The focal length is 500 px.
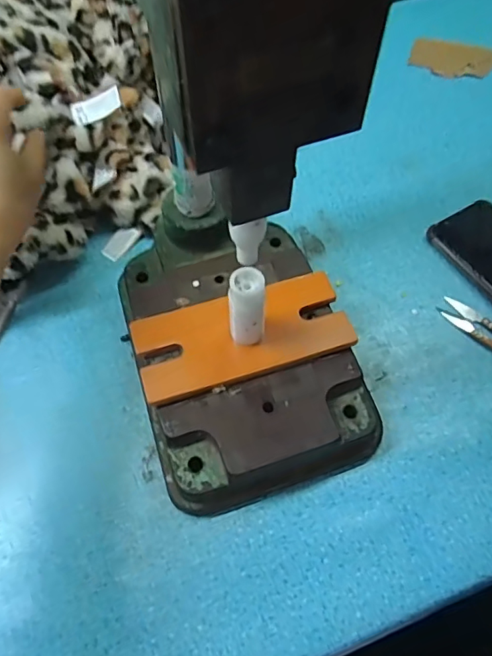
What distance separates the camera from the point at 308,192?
0.521m

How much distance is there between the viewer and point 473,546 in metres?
0.358

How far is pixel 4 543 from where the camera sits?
35.5 cm

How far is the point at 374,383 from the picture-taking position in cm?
41.6

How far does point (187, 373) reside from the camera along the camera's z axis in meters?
0.370

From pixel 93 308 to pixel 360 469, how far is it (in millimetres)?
264

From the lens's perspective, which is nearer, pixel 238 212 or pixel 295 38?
pixel 295 38

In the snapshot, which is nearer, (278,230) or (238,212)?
(238,212)

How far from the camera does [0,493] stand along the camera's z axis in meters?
0.373

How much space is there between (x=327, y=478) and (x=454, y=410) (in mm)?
119

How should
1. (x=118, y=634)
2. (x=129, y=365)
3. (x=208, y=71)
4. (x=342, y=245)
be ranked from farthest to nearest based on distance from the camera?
(x=342, y=245) > (x=129, y=365) > (x=118, y=634) > (x=208, y=71)

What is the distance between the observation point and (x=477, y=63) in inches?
24.19

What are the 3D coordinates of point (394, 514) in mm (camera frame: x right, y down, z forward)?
(107, 134, 369)

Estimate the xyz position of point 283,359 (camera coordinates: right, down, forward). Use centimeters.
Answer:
(2.8, 2.3, 37.7)

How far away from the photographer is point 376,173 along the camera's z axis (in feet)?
1.746

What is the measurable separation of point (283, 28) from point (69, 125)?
0.338m

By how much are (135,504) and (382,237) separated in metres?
0.327

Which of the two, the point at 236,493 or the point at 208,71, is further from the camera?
the point at 236,493

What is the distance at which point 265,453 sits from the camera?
1.140ft

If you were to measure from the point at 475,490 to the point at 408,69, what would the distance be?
503mm

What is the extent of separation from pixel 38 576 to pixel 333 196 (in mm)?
420

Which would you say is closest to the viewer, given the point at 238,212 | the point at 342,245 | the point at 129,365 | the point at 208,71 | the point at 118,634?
the point at 208,71

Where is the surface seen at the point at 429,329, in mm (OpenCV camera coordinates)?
(160, 1, 440)
